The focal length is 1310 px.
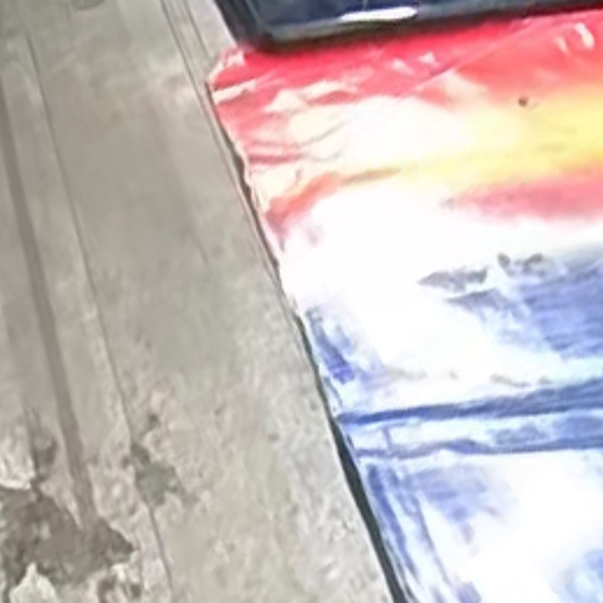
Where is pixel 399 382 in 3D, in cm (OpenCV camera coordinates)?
(2.6, 2.2, 35.6)

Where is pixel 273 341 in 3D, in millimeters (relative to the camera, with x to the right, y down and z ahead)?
(-8, 11, 360)

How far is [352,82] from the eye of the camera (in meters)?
0.446

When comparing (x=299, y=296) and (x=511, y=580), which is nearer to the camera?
(x=511, y=580)

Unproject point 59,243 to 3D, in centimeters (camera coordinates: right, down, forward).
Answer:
(-7.0, -1.7, 37.6)

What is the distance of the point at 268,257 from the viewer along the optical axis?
0.384m

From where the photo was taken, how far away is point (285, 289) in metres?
0.374

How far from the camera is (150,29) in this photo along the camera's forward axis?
0.451 metres

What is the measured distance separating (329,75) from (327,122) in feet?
0.077

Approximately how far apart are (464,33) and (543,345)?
0.143 m

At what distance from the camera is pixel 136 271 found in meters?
0.376

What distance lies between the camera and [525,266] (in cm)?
39.4

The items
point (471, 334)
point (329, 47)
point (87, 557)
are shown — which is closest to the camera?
point (87, 557)

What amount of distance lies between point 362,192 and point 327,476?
11.0cm

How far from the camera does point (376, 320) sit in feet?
1.217

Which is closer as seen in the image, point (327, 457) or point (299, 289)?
point (327, 457)

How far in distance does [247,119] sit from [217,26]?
0.051m

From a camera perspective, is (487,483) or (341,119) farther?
(341,119)

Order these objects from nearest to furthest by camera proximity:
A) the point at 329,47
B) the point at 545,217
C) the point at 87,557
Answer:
the point at 87,557 → the point at 545,217 → the point at 329,47

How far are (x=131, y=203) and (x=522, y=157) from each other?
12.9cm

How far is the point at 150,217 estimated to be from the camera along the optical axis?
0.389 metres

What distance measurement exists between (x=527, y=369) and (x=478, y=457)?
0.037 meters

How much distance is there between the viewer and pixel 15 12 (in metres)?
0.456
